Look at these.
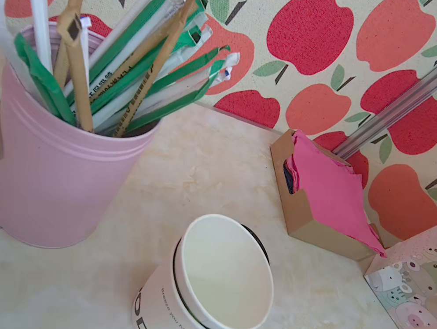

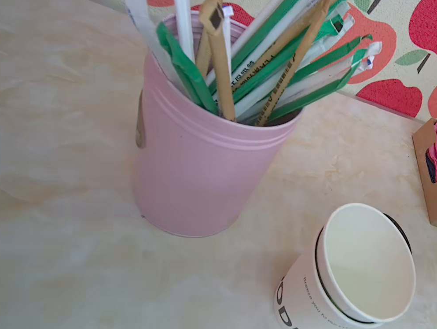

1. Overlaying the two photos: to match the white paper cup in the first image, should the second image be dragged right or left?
left
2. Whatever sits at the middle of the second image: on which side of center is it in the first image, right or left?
left
